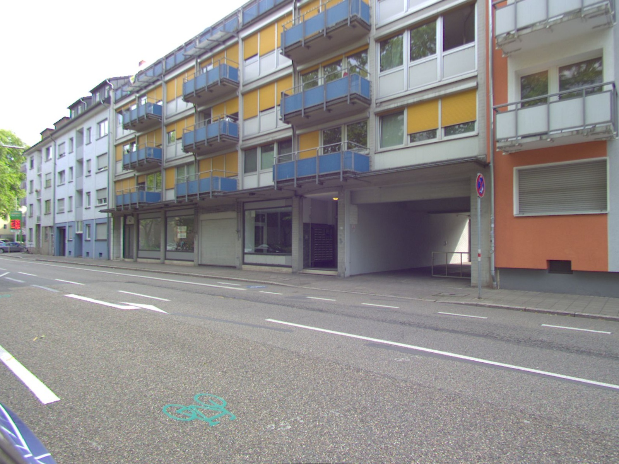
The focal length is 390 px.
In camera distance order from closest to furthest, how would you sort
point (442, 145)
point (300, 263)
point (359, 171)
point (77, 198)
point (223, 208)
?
point (442, 145) < point (359, 171) < point (300, 263) < point (223, 208) < point (77, 198)

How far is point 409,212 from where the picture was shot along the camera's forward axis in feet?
62.7

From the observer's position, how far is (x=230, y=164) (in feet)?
66.7

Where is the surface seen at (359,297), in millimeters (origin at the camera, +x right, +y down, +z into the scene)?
(1424, 1794, 10927)

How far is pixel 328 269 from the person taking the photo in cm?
1656

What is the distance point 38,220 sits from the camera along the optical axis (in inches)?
1802

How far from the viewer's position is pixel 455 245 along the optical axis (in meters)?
23.3

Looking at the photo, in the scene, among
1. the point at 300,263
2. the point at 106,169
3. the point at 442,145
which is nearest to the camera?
the point at 442,145

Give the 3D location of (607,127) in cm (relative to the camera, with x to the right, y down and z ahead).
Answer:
(671, -229, 855)

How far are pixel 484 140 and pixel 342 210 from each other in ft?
18.6

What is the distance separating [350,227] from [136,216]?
18.6m

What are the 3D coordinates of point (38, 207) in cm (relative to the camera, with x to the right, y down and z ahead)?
(-3209, -281, 4641)

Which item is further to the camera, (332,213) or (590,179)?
(332,213)

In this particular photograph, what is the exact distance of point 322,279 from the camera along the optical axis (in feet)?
48.8

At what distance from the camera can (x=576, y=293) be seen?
9913 mm

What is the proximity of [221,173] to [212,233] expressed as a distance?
3.30 metres

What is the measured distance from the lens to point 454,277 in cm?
1468

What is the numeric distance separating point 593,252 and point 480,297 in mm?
2920

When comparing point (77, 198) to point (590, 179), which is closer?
point (590, 179)

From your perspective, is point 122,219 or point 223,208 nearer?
point 223,208

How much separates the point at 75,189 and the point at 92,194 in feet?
16.0

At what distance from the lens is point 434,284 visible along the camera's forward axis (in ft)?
40.7

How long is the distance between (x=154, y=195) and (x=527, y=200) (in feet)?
69.9
